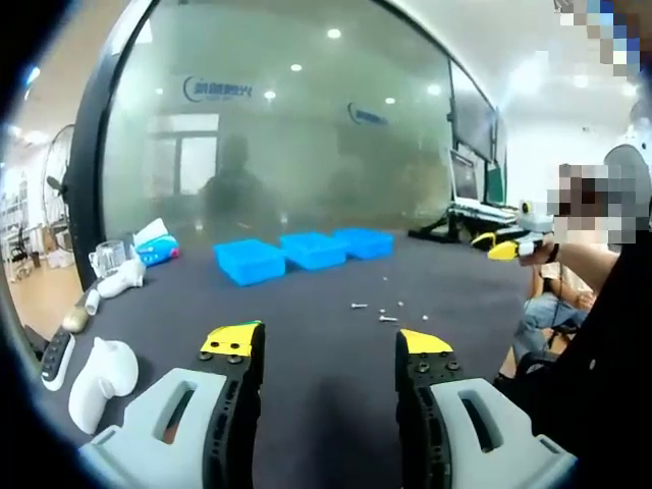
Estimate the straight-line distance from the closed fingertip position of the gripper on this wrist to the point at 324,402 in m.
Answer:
0.110

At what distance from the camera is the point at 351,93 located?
76.6 cm

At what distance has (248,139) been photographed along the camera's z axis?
1.994 ft

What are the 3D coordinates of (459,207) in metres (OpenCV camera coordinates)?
(0.550, -0.142, 0.809)

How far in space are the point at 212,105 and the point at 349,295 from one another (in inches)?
27.09

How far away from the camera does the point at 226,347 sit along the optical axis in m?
0.078

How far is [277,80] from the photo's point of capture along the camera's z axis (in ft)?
1.975

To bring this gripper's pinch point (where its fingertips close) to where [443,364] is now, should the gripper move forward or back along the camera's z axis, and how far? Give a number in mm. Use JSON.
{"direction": "back", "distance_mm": 56}

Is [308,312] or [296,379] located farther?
[308,312]

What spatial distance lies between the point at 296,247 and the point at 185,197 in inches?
15.30

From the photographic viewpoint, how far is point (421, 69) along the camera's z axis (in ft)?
3.139

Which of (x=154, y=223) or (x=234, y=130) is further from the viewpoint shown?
(x=234, y=130)

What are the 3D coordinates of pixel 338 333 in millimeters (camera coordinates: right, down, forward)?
(9, 127, 276)

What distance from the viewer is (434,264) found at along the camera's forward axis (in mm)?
541

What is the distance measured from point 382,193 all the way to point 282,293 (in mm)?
716

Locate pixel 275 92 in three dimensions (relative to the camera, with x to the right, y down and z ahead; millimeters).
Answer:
(-199, -519, 612)

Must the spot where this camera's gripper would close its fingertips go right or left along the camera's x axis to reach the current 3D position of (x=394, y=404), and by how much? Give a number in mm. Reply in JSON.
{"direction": "right", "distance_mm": 61}

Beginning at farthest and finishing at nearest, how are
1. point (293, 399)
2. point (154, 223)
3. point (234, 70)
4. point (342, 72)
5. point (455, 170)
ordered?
point (455, 170) → point (342, 72) → point (234, 70) → point (154, 223) → point (293, 399)

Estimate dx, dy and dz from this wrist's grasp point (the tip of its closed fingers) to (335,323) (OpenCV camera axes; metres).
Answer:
(0.008, 0.071, 0.176)

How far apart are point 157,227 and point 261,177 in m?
0.368

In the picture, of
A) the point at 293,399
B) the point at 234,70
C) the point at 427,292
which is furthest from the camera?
the point at 234,70

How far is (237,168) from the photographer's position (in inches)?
24.17

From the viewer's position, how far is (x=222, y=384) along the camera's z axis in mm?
55

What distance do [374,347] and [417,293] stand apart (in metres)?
0.177

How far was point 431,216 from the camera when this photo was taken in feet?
3.926

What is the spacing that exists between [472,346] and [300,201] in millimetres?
675
